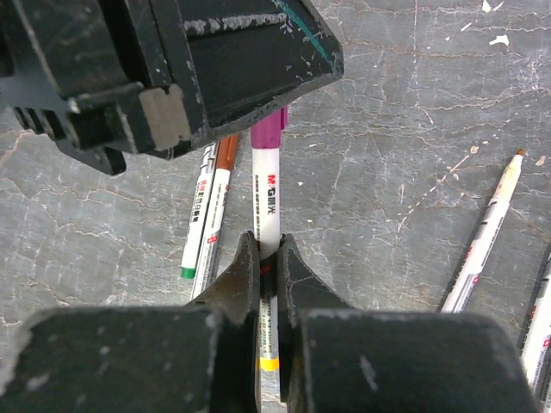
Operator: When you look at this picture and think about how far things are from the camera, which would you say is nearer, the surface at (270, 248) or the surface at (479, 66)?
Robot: The surface at (270, 248).
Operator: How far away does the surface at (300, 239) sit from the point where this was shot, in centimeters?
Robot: 22.3 centimetres.
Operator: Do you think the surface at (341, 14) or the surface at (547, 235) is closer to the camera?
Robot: The surface at (547, 235).
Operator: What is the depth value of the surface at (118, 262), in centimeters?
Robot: 25.1 centimetres.
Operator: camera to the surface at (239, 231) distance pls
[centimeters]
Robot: 23.3 centimetres.
